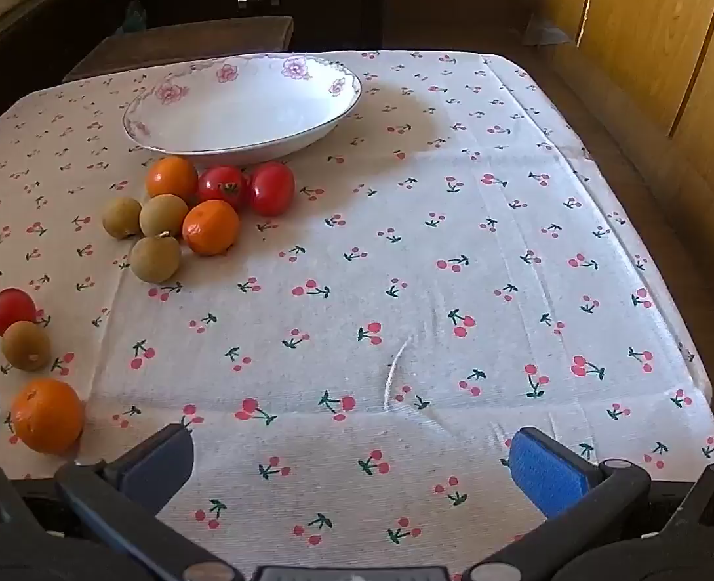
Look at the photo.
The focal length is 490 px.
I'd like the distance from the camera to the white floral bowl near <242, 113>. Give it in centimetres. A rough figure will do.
38 cm
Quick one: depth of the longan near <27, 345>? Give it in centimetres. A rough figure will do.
20 cm
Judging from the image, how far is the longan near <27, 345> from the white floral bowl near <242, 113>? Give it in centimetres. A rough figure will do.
26 cm
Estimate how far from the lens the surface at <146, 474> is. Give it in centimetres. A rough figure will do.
9 cm
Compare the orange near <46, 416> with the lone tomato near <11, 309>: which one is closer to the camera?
the orange
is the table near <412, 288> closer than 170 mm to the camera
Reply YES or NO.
NO
